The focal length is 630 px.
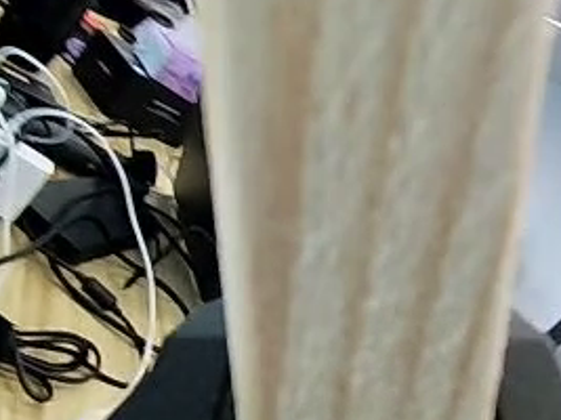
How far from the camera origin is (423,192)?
2.10 inches

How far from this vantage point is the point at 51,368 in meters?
0.503

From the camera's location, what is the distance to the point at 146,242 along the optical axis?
792 mm

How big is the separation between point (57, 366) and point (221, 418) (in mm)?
486

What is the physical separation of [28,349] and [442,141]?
20.12 inches

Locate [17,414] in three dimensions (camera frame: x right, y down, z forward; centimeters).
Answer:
(-18.2, 14.4, 45.6)

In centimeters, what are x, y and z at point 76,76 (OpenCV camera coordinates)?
(-33.6, -21.8, 115.8)

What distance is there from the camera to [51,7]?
996 millimetres

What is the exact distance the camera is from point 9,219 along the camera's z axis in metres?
0.576

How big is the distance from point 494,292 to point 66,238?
63.1 centimetres

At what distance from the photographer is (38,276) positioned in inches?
23.89

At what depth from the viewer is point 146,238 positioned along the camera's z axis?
792 mm

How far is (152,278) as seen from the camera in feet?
2.410

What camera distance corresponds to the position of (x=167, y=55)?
1.139 m

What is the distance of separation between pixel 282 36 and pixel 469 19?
0.047 ft

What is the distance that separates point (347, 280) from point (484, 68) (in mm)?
21

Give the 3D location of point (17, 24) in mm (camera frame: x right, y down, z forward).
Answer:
(-367, -258, 1001)
